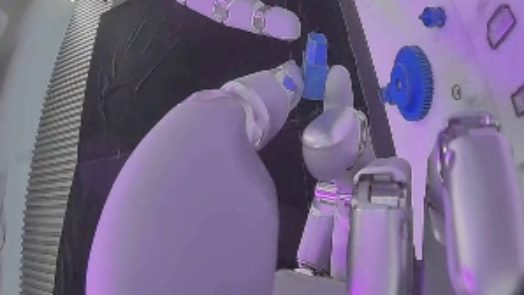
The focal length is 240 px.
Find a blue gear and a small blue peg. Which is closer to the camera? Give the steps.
Blue gear: pixel (410, 83), depth ≈ 19.9 cm
Small blue peg: pixel (433, 18), depth ≈ 15.7 cm
Compare the depths: 15.7 < 19.9
Closer: small blue peg
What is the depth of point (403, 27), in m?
0.221
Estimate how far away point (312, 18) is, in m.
0.947
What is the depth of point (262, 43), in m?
0.930
